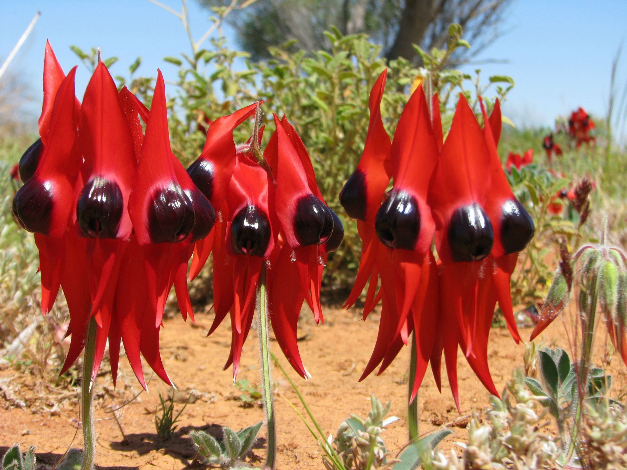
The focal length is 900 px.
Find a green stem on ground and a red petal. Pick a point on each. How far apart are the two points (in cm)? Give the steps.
Green stem on ground: pixel (585, 363), depth ≈ 25.3 cm
Red petal: pixel (108, 141), depth ≈ 23.5 cm
Gap across the image ≈ 14.4 cm
Depth gap = 25.3 - 23.5 = 1.8 cm
Total distance = √(gap across the image² + depth gap²) = √(14.4² + 1.8²) = 14.5 cm
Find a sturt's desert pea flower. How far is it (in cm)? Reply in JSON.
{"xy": [110, 214], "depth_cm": 23.0}
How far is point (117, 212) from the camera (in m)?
0.231
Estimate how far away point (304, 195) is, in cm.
25.2
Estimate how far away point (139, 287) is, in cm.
24.2
